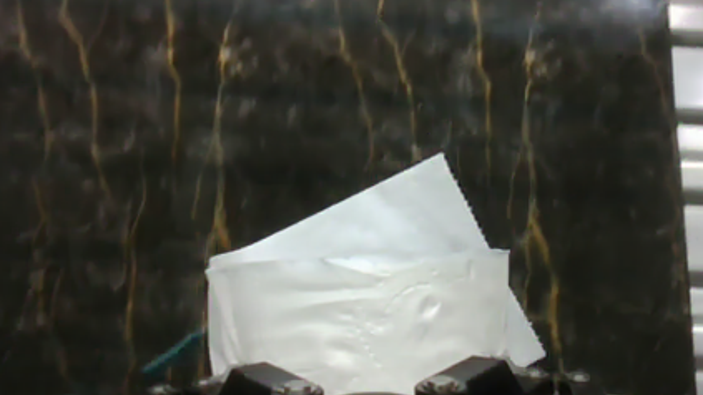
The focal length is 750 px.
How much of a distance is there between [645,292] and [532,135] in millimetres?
89

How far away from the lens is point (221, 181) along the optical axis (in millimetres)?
338

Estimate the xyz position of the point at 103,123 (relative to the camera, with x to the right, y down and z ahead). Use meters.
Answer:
(-0.110, -0.033, 0.338)

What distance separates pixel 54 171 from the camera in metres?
0.336

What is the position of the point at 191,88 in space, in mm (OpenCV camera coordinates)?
(-72, -49, 341)

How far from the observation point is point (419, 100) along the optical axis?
0.345 metres

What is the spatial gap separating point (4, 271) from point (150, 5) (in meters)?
0.132

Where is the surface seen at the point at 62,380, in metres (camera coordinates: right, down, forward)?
(-0.122, 0.077, 0.329)

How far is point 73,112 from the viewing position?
338 millimetres

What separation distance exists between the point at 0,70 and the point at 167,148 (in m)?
0.081

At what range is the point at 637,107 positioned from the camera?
1.144 ft

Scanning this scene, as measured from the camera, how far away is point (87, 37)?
0.341 meters

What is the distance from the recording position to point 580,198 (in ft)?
1.129

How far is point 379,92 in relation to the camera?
34.4 centimetres

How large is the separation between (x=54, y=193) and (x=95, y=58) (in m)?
0.062

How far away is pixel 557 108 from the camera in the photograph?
0.347m

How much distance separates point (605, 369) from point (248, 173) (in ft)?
0.602

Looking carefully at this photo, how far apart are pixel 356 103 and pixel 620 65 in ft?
0.417
